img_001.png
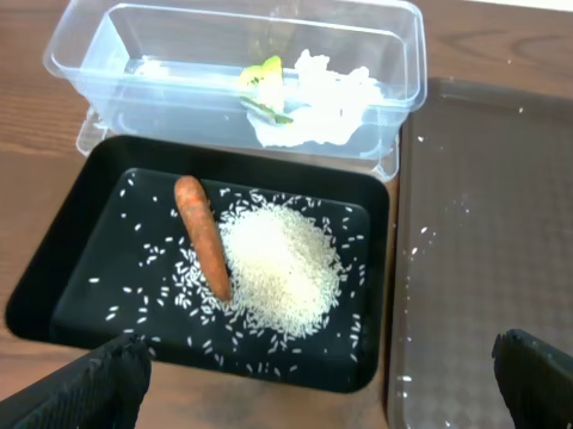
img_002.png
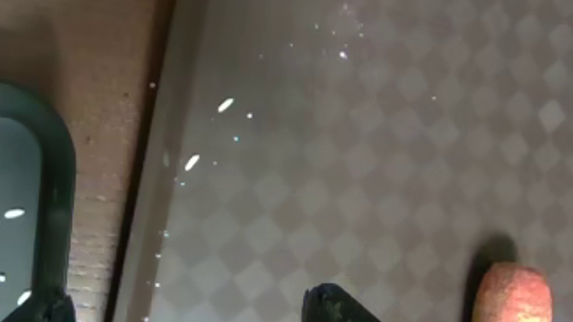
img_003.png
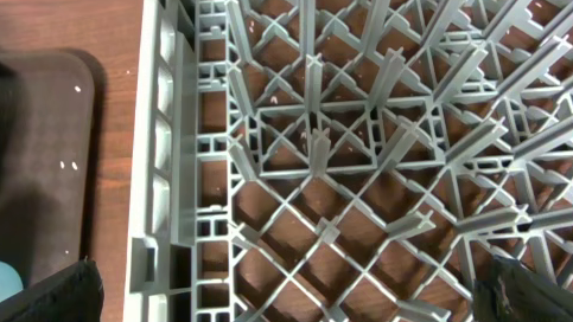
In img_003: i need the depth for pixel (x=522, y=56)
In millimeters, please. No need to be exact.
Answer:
317
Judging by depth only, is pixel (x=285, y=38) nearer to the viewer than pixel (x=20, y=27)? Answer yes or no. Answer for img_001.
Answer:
yes
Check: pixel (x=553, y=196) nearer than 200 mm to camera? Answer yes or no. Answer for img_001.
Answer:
no
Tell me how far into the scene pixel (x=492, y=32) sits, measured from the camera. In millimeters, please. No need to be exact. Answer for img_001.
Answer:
514
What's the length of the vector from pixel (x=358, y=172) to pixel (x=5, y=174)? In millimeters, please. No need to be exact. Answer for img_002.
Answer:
135
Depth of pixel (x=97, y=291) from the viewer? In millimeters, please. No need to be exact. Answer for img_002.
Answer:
201
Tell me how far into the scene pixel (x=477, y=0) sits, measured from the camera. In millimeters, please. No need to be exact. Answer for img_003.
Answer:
338
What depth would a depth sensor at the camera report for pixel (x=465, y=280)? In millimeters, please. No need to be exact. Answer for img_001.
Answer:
339
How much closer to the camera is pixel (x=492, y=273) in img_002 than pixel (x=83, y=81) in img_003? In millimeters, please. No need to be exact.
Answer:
94
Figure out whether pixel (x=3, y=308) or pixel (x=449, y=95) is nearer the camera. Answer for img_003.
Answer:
pixel (x=3, y=308)
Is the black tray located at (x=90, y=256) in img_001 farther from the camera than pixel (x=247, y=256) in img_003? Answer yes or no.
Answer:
yes
